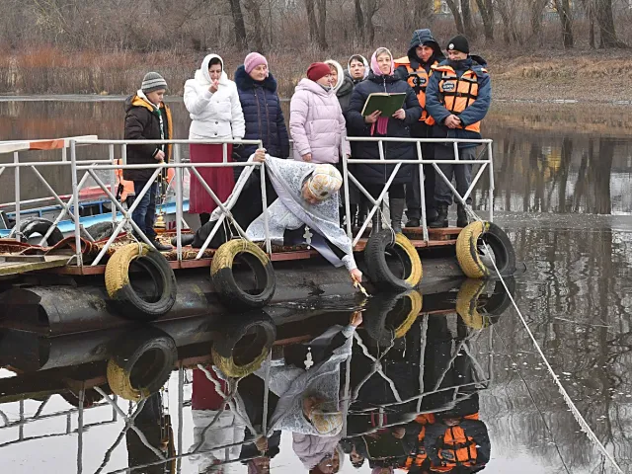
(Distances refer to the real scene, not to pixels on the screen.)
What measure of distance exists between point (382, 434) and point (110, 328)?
3061 mm

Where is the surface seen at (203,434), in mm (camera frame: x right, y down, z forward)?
(-592, 1047, 6440)

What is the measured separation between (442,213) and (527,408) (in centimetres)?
518

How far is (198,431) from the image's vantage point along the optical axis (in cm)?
651

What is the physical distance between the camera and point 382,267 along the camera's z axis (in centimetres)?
1054

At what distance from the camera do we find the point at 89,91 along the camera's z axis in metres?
44.0

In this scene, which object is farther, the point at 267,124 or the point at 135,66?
the point at 135,66

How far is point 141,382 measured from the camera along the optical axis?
24.7 feet

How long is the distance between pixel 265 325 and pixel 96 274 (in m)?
1.33

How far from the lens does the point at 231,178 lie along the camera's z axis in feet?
33.6

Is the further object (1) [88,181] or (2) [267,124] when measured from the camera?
(1) [88,181]

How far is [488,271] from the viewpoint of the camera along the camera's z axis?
11366mm

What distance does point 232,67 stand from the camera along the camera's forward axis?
51.7 metres

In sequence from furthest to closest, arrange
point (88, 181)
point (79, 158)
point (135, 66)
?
1. point (135, 66)
2. point (79, 158)
3. point (88, 181)

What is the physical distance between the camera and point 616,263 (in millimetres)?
12038

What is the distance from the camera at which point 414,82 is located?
11706 millimetres

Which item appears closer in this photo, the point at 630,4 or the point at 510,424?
the point at 510,424

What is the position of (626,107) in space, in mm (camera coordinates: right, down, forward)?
(10187, -4261, 40215)

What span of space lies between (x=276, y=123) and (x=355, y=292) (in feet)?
5.22

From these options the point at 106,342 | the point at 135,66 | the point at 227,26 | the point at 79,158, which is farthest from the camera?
the point at 227,26

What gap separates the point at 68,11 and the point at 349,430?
53876 mm

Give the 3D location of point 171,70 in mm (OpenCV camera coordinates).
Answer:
(-5472, -6295, 46068)

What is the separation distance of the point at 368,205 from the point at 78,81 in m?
34.2
